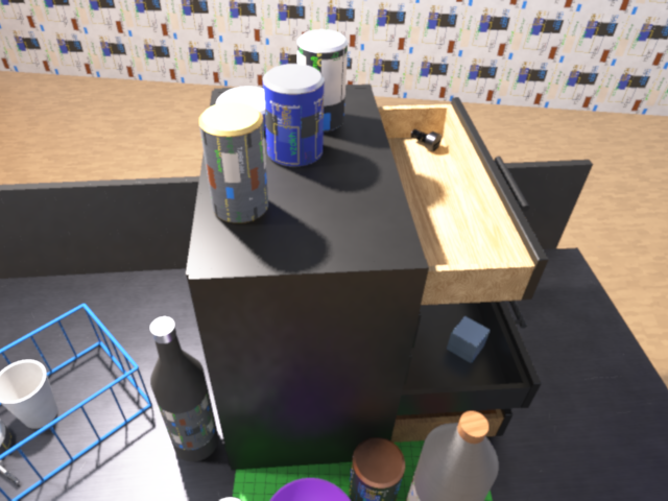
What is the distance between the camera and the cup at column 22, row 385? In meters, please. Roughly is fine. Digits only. 0.89
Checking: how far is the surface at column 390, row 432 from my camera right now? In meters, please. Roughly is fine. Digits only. 0.82
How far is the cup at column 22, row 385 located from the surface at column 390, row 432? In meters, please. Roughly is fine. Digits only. 0.62
